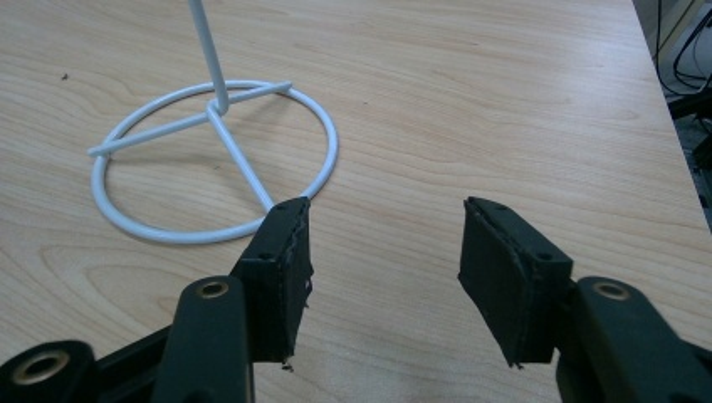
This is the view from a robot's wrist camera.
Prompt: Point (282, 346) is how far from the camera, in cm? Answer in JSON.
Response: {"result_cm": 7.5}

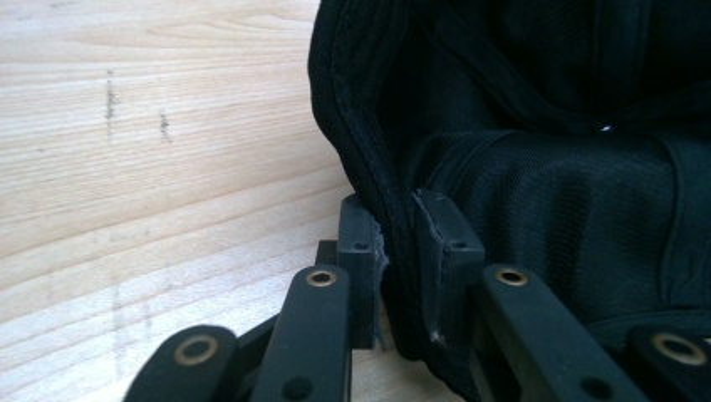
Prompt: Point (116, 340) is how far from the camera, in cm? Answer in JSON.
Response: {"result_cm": 11.1}

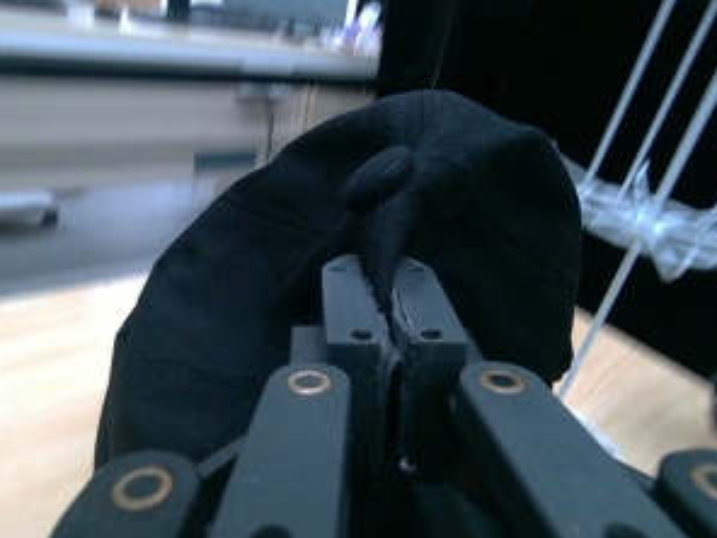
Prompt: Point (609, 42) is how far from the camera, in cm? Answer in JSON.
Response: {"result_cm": 108.0}

